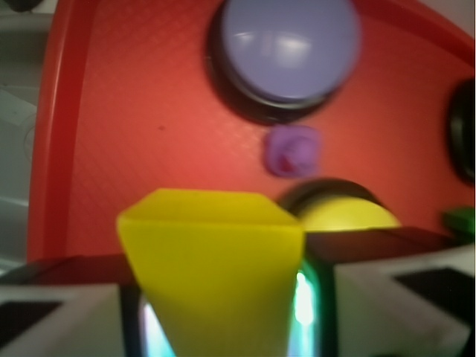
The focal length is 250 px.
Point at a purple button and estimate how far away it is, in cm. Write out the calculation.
Position in the image: (291, 50)
Endpoints: (224, 51), (358, 51)
Size in the image = 358 - 224 = 134 px
Physical size ~ 6.8 cm
Depth = focal length * physical size / size in the image = 250 * 6.8 / 134 = 12.7 cm
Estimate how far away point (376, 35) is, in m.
0.154
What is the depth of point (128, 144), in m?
0.148
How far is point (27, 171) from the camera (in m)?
0.204
